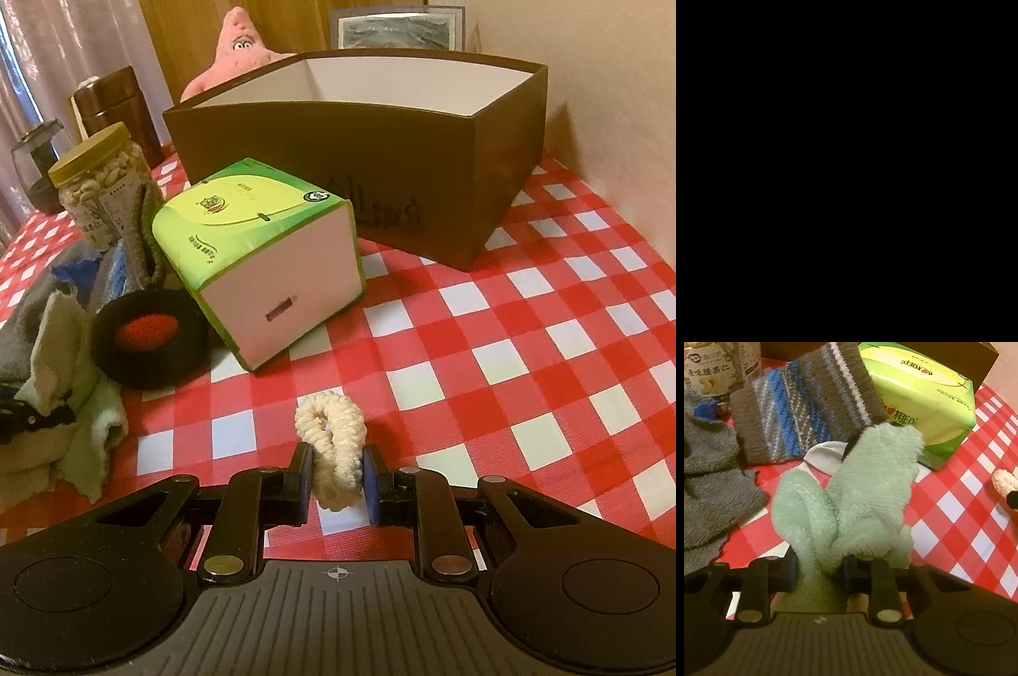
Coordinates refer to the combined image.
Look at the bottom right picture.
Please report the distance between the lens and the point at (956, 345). roughly 23.3cm
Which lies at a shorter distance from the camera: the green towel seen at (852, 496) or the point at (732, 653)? the point at (732, 653)
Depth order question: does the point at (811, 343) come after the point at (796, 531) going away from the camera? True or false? true
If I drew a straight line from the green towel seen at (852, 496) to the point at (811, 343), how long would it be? roughly 25.7cm
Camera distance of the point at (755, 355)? roughly 19.5cm
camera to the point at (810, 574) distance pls roughly 11.1cm
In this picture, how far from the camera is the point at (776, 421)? roughly 19.6cm
